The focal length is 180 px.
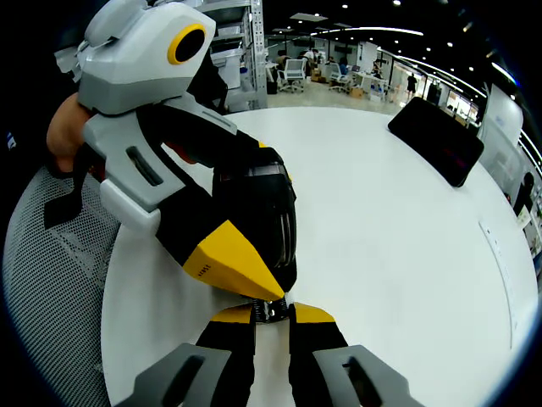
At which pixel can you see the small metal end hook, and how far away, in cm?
(269, 309), 10.6 cm

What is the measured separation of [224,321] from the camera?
77 millimetres

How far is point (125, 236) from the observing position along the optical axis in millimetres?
177

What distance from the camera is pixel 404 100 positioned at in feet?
10.23

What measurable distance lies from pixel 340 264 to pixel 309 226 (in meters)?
0.05

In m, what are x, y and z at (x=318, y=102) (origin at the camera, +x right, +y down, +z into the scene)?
(0.842, -2.061, 2.722)

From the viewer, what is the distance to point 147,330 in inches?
4.31

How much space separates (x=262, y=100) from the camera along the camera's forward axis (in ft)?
2.74

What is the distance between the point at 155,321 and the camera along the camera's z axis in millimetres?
116

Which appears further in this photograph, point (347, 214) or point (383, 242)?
point (347, 214)

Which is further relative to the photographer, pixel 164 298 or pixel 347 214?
pixel 347 214

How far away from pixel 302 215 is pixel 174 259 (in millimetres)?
142

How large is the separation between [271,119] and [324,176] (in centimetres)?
23.1

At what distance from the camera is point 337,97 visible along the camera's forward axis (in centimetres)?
302.6

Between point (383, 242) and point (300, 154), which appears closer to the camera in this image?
point (383, 242)

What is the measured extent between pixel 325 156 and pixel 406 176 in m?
0.14

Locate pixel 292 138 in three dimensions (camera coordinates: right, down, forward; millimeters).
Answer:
(36, -137, 298)

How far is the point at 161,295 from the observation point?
5.25 inches
